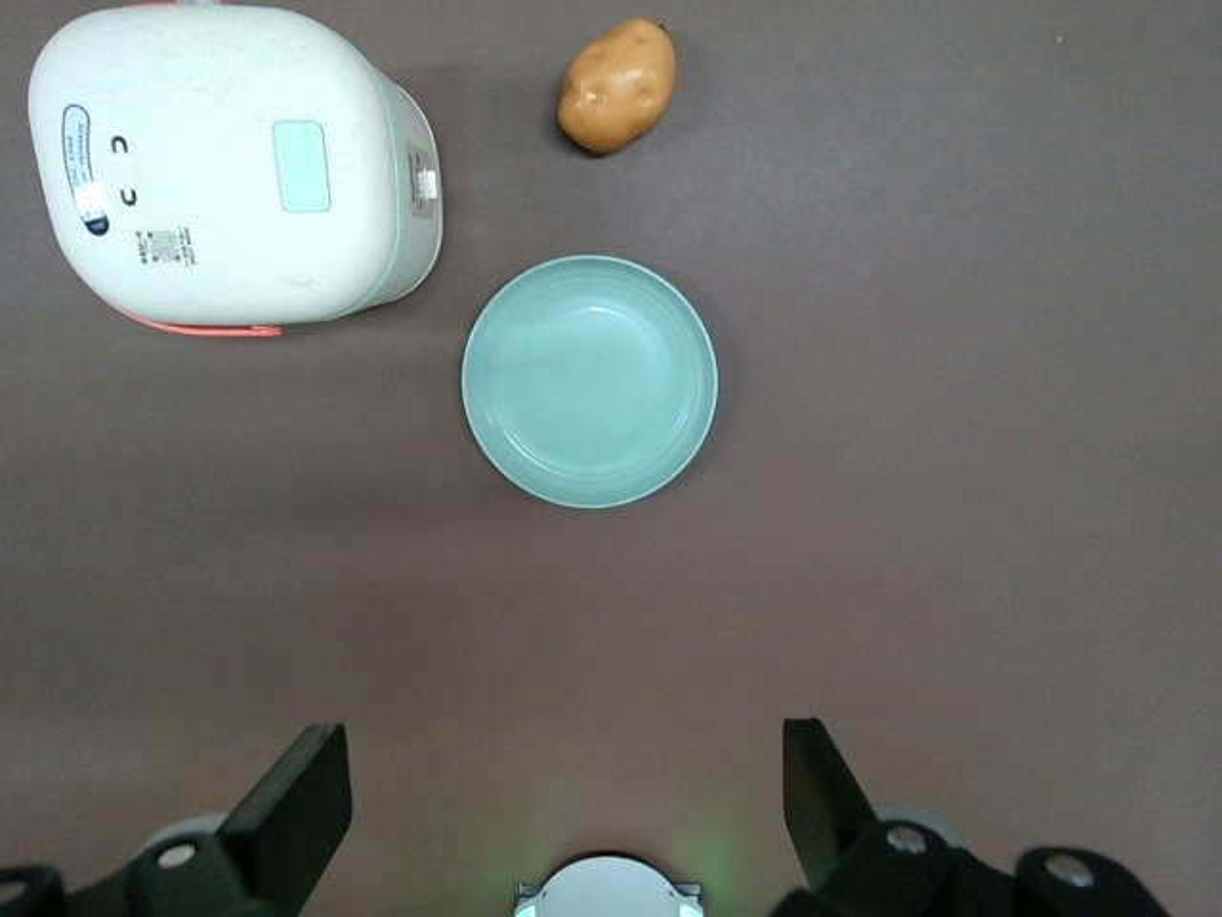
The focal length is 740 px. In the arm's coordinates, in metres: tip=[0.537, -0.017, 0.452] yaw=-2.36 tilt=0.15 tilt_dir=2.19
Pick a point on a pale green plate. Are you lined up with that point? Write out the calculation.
Pale green plate: at (592, 381)
Where the gripper would land: (622, 374)
Error right in the image ≈ -0.023 m
Error up in the image ≈ -0.005 m
Image right, in the arm's axes = (cos(yaw), sin(yaw)) = (cos(-2.36), sin(-2.36)) = (-0.710, -0.704)
Image up, in the arm's axes = (-sin(yaw), cos(yaw)) = (0.704, -0.710)
Move = error right × image right + error up × image up = -0.023 × (-0.710, -0.704) + (-0.005) × (0.704, -0.710) = (0.013, 0.020) m
New position = tip + move = (0.537, -0.017) + (0.013, 0.020) = (0.550, 0.003) m
Distance to move = √(0.013² + 0.020²) = 0.024 m
Lined up (within 0.02 m)? 0.024 ≥ 0.02, so no
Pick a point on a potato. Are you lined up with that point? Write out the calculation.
Potato: at (617, 83)
Where the gripper would land: (622, 374)
Error right in the image ≈ 0.001 m
Error up in the image ≈ 0.203 m
Image right, in the arm's axes = (cos(yaw), sin(yaw)) = (cos(-2.36), sin(-2.36)) = (-0.710, -0.704)
Image up, in the arm's axes = (-sin(yaw), cos(yaw)) = (0.704, -0.710)
Move = error right × image right + error up × image up = 0.001 × (-0.710, -0.704) + 0.203 × (0.704, -0.710) = (0.142, -0.145) m
New position = tip + move = (0.537, -0.017) + (0.142, -0.145) = (0.679, -0.162) m
Distance to move = √(0.142² + (-0.145)²) = 0.203 m
Lined up (within 0.02 m)? 0.203 ≥ 0.02, so no
